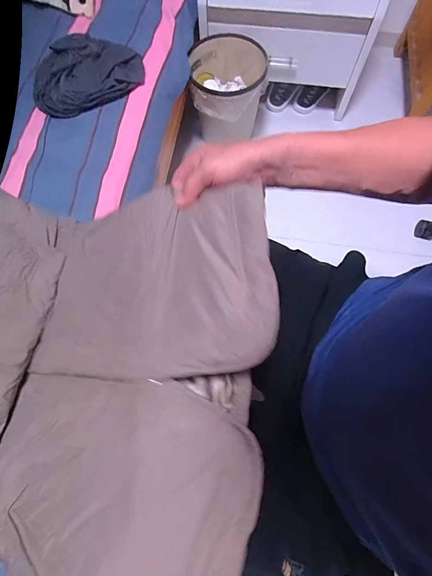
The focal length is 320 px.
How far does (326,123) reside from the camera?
1222 mm

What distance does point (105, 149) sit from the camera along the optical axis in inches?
28.17

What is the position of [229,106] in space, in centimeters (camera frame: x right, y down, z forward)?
(3.9, -51.5, 91.6)

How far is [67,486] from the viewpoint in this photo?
1.323ft

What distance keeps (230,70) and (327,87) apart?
324 mm

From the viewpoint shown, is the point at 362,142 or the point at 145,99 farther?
the point at 145,99

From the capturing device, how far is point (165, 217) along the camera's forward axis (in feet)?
1.338

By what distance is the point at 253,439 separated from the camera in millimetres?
384

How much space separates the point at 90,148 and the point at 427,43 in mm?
1046

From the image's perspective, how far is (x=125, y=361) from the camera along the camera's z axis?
0.420 meters

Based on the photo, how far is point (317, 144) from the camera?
0.370 meters

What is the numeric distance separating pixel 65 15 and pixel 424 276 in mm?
1079

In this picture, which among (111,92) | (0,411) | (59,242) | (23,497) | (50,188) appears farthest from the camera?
(111,92)

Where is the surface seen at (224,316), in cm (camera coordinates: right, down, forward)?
(1.0, 3.2, 36.5)

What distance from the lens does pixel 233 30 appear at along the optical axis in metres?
0.916

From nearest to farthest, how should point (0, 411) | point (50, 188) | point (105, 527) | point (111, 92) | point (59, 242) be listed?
point (105, 527) → point (0, 411) → point (59, 242) → point (50, 188) → point (111, 92)

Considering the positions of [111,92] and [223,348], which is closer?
[223,348]

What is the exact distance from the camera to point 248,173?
38.3cm

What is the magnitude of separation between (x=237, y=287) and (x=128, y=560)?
0.961ft

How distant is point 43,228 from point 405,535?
0.628 meters

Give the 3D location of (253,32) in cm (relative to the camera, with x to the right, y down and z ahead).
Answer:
(10.6, -72.8, 92.1)

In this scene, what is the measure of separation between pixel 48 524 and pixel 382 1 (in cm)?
128.4
